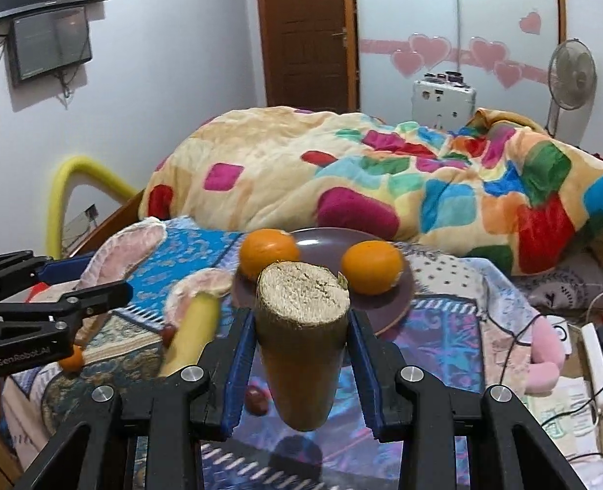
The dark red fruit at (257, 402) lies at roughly 8.4 inches from the camera.
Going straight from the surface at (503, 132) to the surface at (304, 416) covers 35.6 inches.
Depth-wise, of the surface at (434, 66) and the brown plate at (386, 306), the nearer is the brown plate at (386, 306).
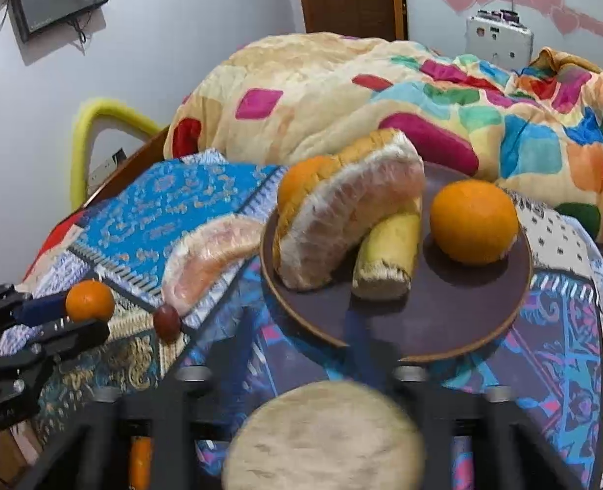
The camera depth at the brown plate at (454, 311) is 6.4 inches.
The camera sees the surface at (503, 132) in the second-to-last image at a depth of 27.2 inches.
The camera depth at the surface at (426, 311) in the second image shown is 6.7 inches.
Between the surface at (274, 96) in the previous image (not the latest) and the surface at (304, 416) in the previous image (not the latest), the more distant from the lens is the surface at (274, 96) in the previous image (not the latest).
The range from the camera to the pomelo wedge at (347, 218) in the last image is 6.6 inches.
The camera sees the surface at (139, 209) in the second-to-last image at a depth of 31.0 inches.
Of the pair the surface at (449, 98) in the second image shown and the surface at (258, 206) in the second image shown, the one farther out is the surface at (449, 98) in the second image shown.
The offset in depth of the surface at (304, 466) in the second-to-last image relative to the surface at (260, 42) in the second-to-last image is -85.9 inches.
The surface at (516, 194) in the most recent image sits 9.1 inches from the camera.
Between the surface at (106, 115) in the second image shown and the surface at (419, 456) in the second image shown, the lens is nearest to the surface at (419, 456) in the second image shown.
